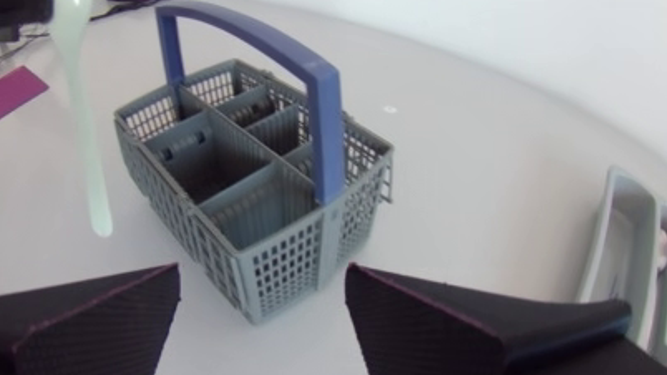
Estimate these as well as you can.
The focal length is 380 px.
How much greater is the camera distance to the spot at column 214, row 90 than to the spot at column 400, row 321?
30.9 cm
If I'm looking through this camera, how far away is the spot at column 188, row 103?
35.2 cm
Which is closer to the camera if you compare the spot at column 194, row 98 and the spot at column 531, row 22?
the spot at column 194, row 98
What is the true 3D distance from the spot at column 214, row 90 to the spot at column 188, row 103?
4.7 cm
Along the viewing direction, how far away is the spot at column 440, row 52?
69.6 cm
